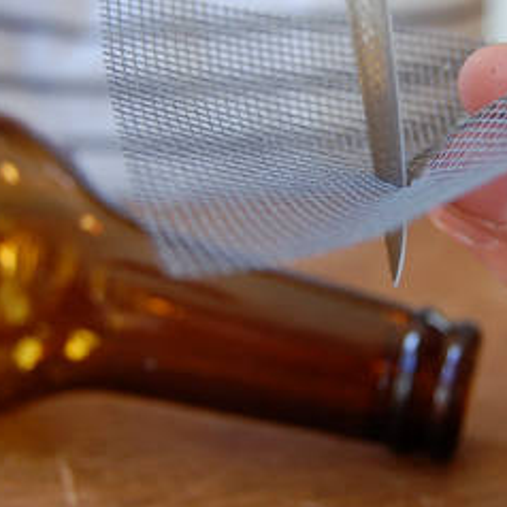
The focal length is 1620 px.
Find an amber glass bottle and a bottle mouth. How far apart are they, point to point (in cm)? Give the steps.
Amber glass bottle: at (82, 299), depth ~ 31.1 cm
Bottle mouth: at (433, 384), depth ~ 30.7 cm
Offset across the image ~ 6.9 cm
Depth offset = 31.1 - 30.7 = 0.4 cm
Distance = sqrt(offset across the image**2 + depth offset**2) = sqrt(6.9**2 + 0.4**2) = 6.9 cm
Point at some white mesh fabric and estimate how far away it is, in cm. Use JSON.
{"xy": [305, 131], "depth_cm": 28.4}
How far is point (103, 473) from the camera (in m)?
0.30
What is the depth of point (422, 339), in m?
0.31
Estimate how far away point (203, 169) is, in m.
0.27
